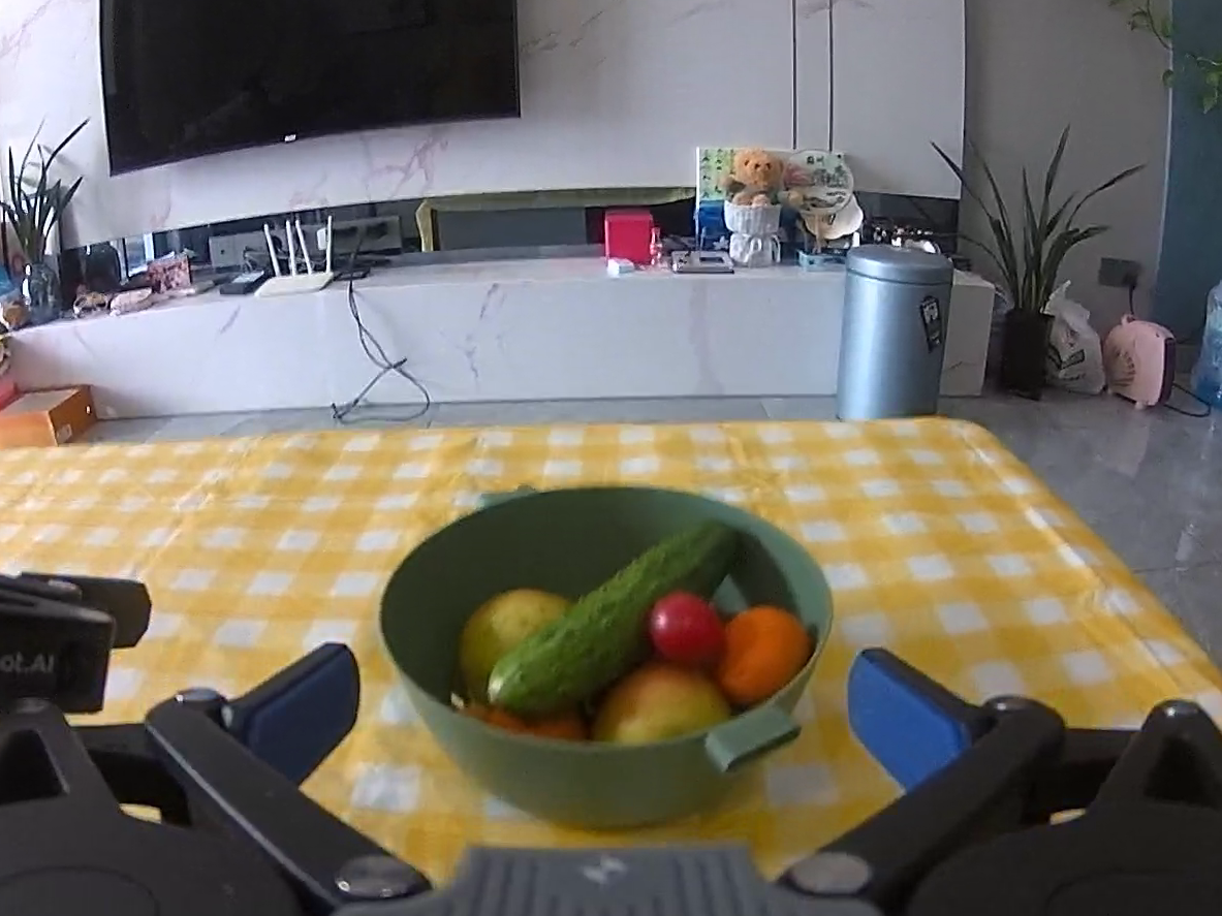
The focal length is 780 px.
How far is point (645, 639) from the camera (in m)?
0.322
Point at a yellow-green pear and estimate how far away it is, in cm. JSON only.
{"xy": [497, 624], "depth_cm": 34.9}
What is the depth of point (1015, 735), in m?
0.078
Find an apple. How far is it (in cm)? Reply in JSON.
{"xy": [657, 702], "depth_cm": 29.8}
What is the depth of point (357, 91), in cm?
172.8
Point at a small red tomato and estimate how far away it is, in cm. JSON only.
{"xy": [685, 629], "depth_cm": 31.2}
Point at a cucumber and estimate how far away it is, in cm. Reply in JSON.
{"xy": [612, 629], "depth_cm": 31.5}
